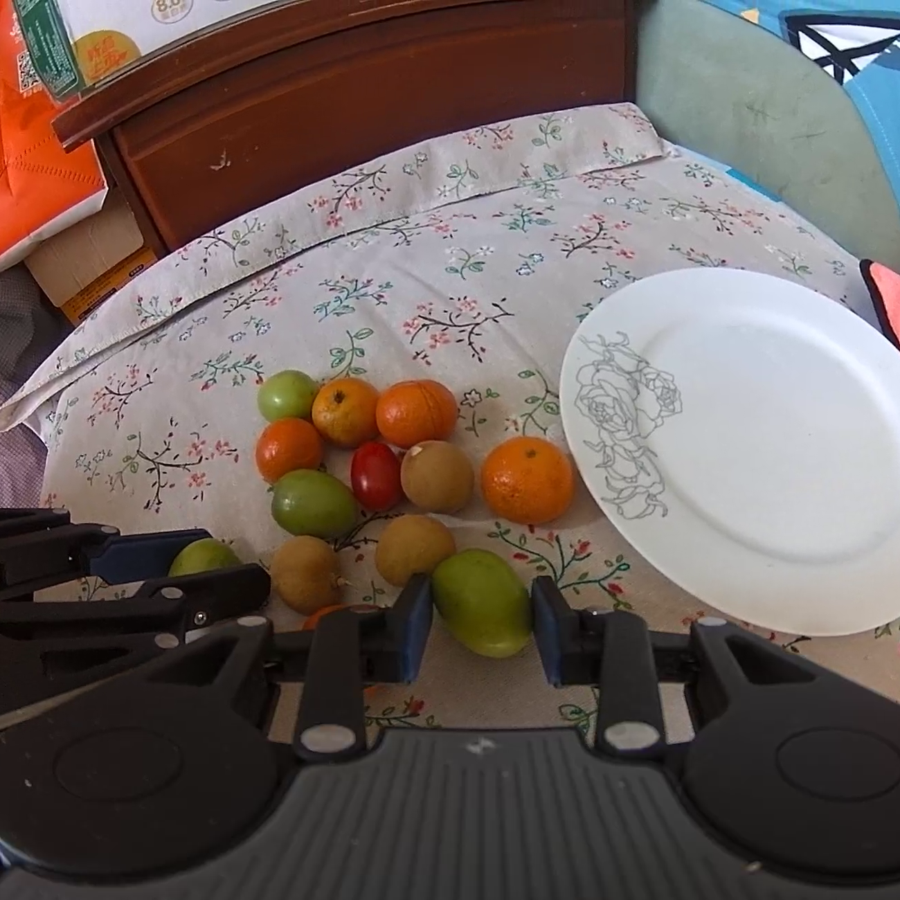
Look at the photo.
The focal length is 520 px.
object width the cherry tomato at pixel (x=376, y=470) (meters) ... 0.020
the oval green fruit at pixel (x=484, y=604) grip opening (meters) ... 0.024
the white plate distance from viewpoint (meters) ... 0.207
straight-line distance the cherry tomato at pixel (x=376, y=470) to the white plate at pixel (x=749, y=433) (meters) ... 0.162
less depth (the cherry tomato at pixel (x=376, y=470) vs the oval green fruit at pixel (x=484, y=604)) ... oval green fruit
